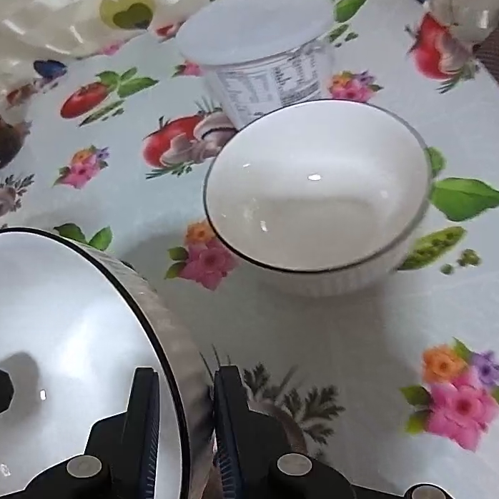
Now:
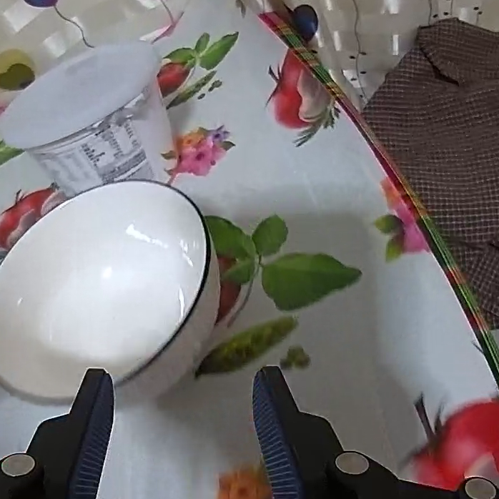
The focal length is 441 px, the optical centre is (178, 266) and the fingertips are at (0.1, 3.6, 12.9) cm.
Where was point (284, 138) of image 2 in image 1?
[427, 85]
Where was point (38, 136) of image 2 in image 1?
[231, 55]
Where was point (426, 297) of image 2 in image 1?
out of view
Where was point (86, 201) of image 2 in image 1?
[296, 114]
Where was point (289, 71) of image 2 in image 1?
[427, 30]
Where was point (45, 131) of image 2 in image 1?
[239, 52]
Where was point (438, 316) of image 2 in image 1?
out of view
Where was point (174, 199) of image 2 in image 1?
[385, 117]
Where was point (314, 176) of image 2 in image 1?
[459, 119]
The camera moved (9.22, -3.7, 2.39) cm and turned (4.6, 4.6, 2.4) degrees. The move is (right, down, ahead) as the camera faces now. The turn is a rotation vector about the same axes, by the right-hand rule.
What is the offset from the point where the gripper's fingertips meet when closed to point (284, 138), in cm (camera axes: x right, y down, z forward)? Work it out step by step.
In image 1: (427, 85)
Lens distortion: too large to triangulate
Depth by eye ≈ 27.9 cm
Right of the camera ≈ 7.0 cm
Down from the camera ≈ -8.5 cm
Offset = (right, down, depth) - fingertips = (7.0, -8.5, 27.9) - (0.1, 3.6, 12.9) = (6.9, -12.1, 15.0) cm
Would the fingertips close on that exact spot? no
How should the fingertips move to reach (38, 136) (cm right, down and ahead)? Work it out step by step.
In image 1: (231, 55)
Lens distortion: too large to triangulate
Depth by eye ≈ 24.3 cm
Right of the camera ≈ -8.3 cm
Down from the camera ≈ -7.7 cm
Offset = (right, down, depth) - fingertips = (-8.3, -7.7, 24.3) - (0.1, 3.6, 12.9) = (-8.4, -11.3, 11.4) cm
Would the fingertips close on that exact spot? no
